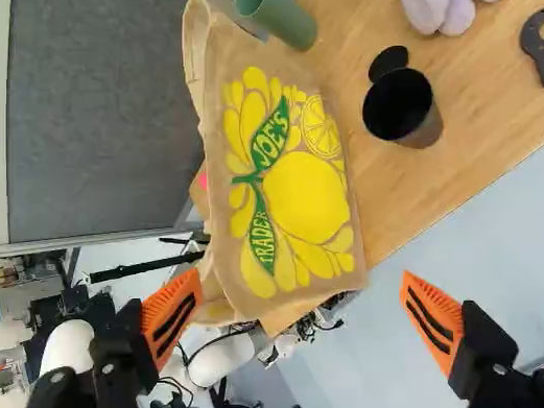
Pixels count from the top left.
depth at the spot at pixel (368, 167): 51 cm
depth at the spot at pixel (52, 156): 67 cm
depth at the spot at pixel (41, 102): 58 cm
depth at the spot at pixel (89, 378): 11 cm
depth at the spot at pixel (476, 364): 9 cm
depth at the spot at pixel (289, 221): 44 cm
